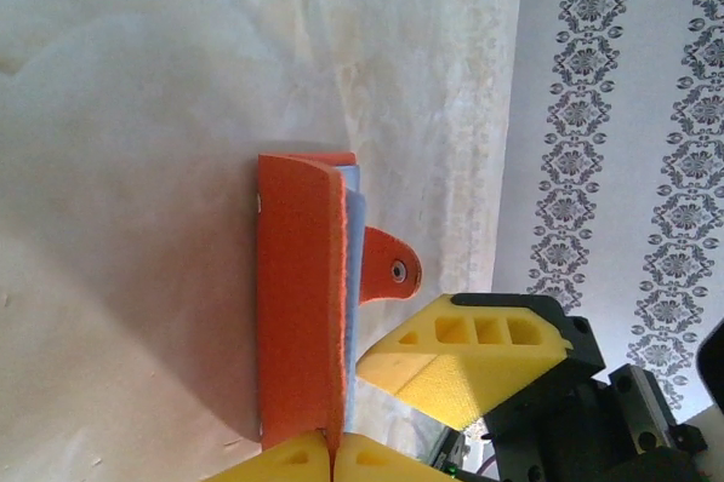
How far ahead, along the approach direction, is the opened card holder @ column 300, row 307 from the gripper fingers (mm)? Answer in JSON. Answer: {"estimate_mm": 34}
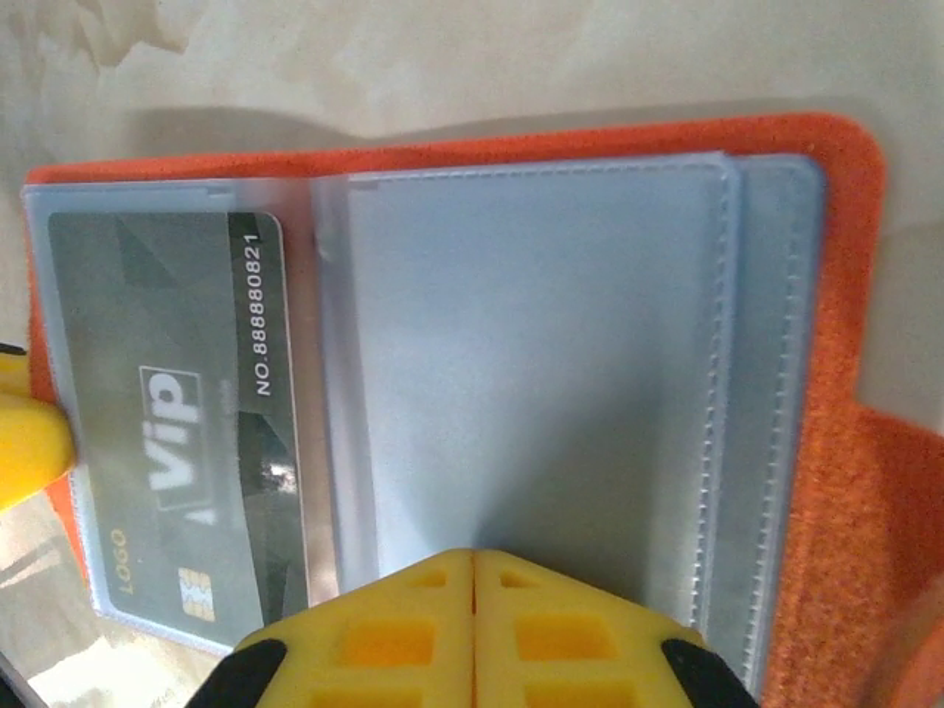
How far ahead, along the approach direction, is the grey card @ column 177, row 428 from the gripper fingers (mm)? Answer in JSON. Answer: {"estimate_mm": 18}
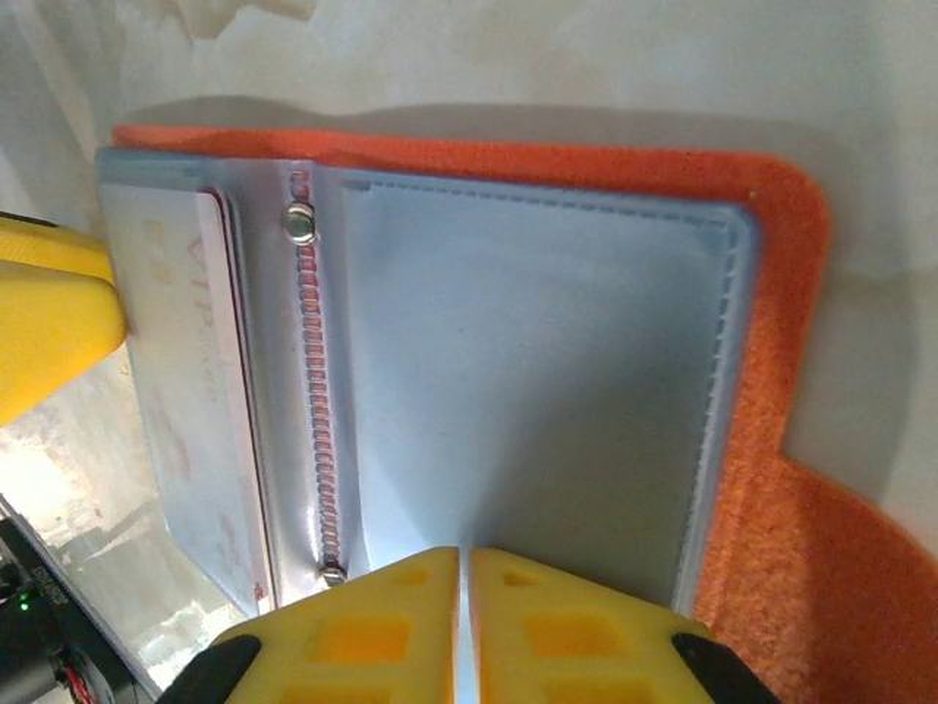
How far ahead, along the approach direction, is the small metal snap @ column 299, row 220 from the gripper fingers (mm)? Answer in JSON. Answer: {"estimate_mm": 24}
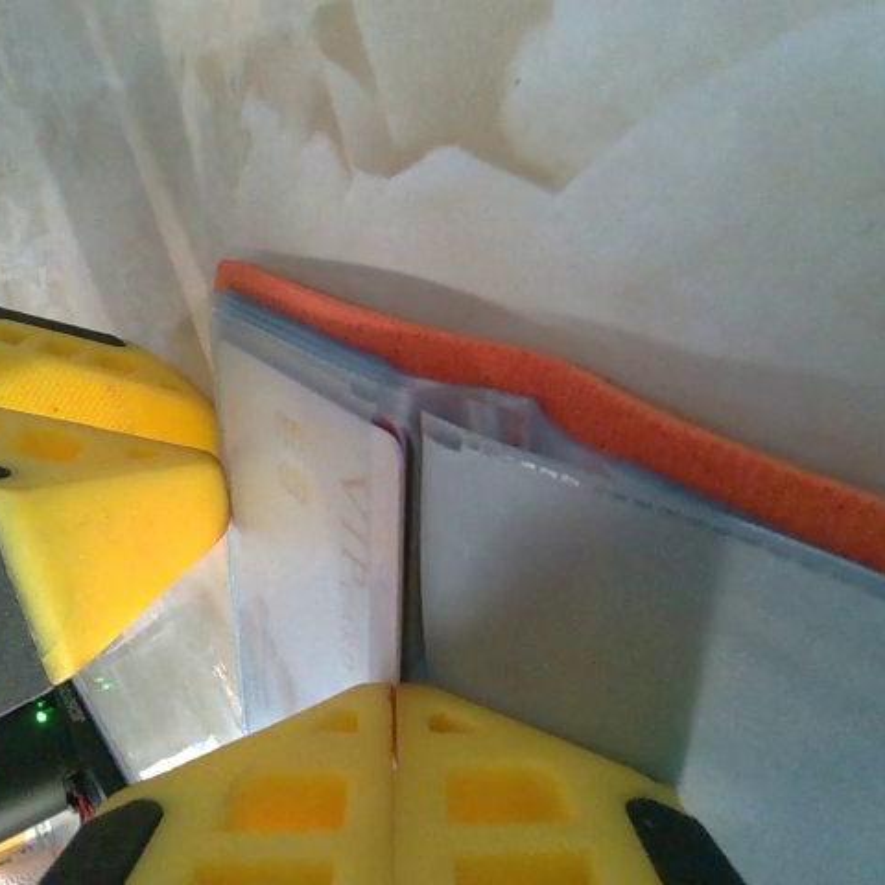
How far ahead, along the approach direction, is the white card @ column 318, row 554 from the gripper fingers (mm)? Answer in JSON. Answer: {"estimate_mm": 18}
